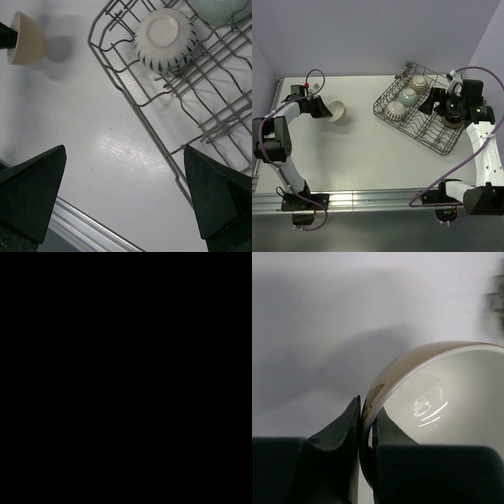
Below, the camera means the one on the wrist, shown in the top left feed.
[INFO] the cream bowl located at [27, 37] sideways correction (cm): 21.7 left
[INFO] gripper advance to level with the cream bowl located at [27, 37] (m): 0.336
